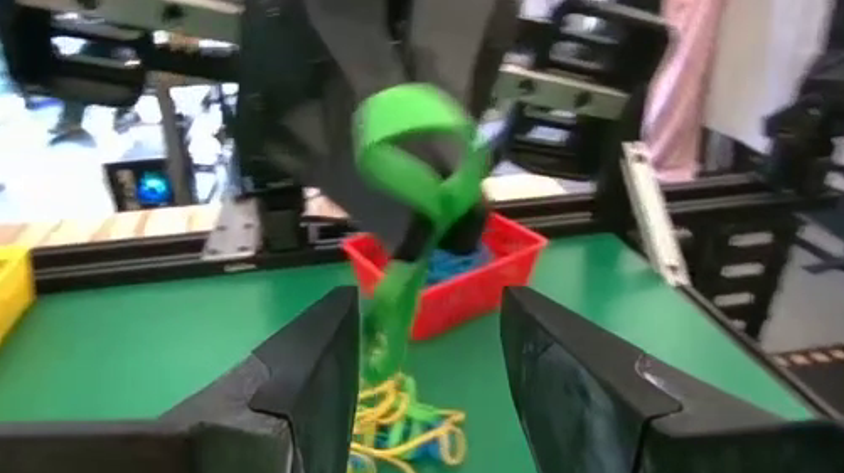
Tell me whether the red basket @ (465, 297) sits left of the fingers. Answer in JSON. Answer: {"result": false}
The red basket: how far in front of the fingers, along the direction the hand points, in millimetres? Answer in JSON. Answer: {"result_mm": 309}
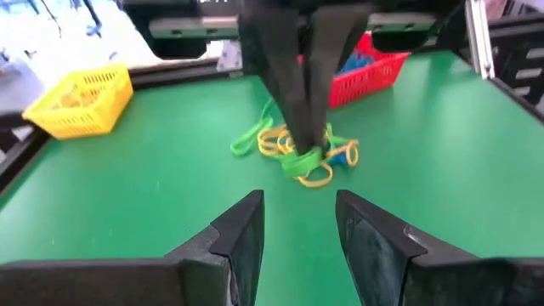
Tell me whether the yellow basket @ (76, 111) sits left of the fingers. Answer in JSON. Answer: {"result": true}
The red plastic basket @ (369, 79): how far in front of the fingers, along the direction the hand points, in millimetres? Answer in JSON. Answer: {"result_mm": 327}
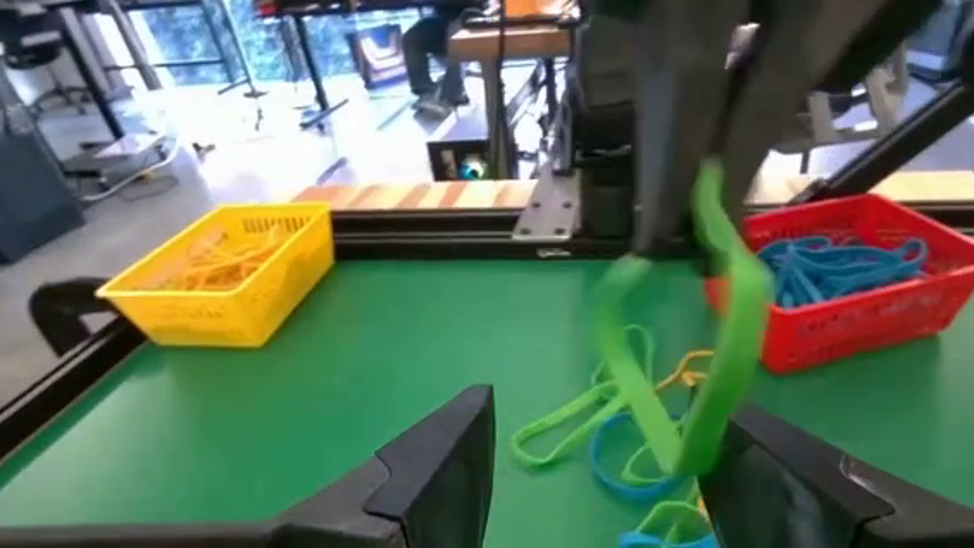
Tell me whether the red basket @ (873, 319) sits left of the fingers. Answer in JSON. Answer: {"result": false}
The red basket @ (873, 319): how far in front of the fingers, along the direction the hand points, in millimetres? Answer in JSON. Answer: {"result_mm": 207}
